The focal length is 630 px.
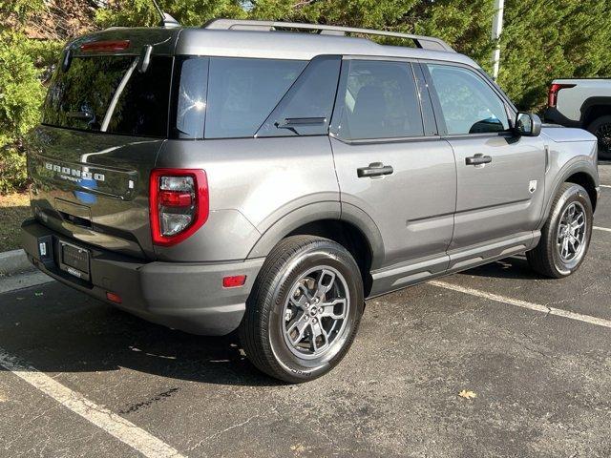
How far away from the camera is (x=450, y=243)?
4.21 m

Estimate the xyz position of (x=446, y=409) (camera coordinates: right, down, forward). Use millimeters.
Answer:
(726, 933, 3252)

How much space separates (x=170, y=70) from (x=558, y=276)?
3.73m

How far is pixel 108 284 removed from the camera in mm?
3213

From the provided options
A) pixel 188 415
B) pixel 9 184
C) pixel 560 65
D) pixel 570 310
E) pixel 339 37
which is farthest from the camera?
pixel 560 65

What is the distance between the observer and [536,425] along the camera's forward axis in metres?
3.10

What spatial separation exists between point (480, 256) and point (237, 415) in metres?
2.18

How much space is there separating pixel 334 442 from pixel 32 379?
1765 mm

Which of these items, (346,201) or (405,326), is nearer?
(346,201)

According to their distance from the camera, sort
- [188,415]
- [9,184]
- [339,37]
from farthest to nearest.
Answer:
1. [9,184]
2. [339,37]
3. [188,415]

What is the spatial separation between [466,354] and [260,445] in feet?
5.09

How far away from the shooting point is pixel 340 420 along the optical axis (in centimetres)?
314

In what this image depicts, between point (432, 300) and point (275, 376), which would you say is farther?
point (432, 300)

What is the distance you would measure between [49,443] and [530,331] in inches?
118

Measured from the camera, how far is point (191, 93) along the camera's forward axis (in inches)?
119

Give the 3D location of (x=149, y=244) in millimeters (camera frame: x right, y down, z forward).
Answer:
(-757, 76, 3061)

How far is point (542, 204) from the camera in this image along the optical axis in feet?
16.0

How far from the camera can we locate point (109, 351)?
3895 mm

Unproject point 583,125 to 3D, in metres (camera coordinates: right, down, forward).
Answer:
(5.02, -1.87, 11.38)

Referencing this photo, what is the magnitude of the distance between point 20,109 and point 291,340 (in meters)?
4.52

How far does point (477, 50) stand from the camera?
11.7 m

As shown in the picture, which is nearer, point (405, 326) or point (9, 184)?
point (405, 326)

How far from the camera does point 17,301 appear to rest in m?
4.72
